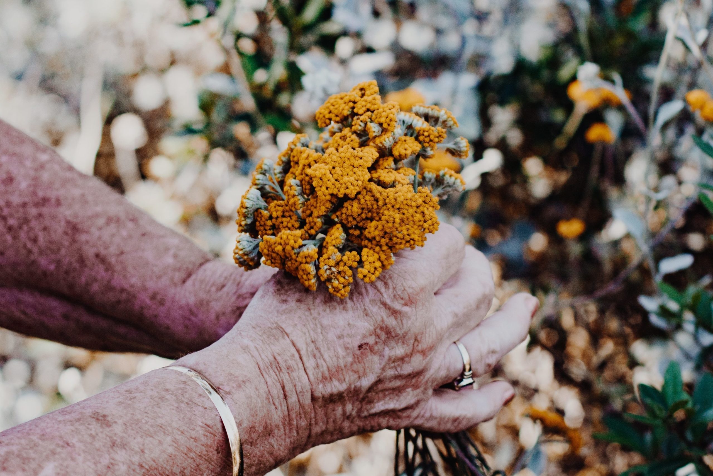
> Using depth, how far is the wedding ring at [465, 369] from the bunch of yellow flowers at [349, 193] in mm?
About 105 millimetres.
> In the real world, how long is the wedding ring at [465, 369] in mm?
close to 21 millimetres
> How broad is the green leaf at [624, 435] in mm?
Best guess: 12 millimetres.
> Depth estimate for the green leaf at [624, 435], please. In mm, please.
Roughly 339 millimetres from the viewpoint.
